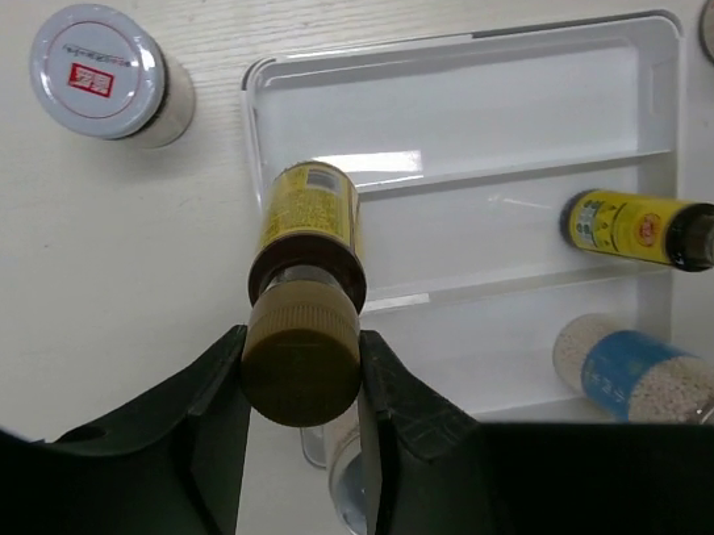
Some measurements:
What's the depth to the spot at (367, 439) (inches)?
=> roughly 3.8 in
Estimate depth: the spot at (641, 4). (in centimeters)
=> roughly 36.3 cm
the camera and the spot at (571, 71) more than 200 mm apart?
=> yes
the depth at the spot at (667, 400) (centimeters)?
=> roughly 28.4 cm
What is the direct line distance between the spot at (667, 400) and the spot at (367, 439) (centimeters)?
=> roughly 25.2 cm
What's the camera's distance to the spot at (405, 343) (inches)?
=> roughly 15.0 in
